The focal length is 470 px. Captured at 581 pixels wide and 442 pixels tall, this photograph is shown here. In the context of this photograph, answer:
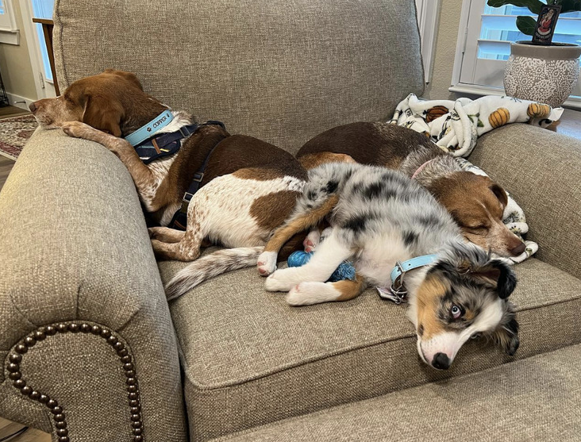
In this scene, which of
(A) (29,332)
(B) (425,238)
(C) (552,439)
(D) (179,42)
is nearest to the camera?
(A) (29,332)

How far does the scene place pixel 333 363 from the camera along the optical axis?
4.19 feet

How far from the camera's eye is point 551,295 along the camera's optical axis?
1.55 metres

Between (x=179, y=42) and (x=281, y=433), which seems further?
(x=179, y=42)

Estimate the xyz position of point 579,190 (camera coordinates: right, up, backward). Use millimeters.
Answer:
(1092, 117, -1774)

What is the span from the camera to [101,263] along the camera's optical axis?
3.44 feet

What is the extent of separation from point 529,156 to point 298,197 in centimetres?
104

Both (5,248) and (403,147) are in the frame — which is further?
(403,147)

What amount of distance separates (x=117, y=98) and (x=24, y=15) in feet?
15.8

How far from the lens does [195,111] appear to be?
2.14 metres

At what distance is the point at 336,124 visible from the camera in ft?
8.08

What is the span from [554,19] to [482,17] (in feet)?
2.71

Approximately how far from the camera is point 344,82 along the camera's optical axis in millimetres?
2407

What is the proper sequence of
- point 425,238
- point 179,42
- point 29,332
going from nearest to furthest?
point 29,332 → point 425,238 → point 179,42

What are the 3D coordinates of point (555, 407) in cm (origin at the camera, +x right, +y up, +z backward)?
(71, -50, -126)

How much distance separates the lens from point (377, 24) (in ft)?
8.13

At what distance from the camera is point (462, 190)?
1969mm

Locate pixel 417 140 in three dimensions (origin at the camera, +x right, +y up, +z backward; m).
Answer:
(0.64, 0.40, -2.37)

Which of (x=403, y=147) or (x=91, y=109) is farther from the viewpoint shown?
(x=403, y=147)

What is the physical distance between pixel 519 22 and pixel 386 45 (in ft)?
2.93

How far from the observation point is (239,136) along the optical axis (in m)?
2.03

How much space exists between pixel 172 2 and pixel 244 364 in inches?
62.3

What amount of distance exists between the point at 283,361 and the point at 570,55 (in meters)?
2.33
